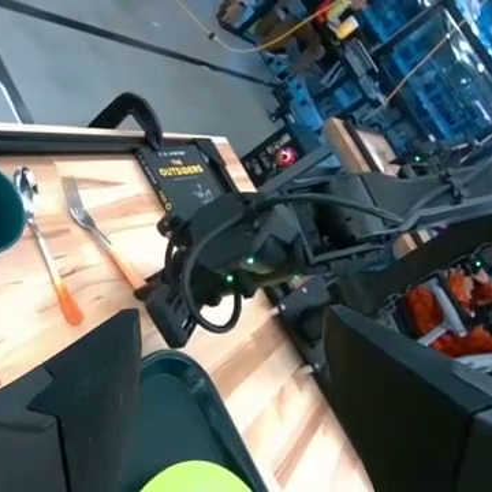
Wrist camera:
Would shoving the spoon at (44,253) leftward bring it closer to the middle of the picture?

no

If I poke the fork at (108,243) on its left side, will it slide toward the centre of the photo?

yes

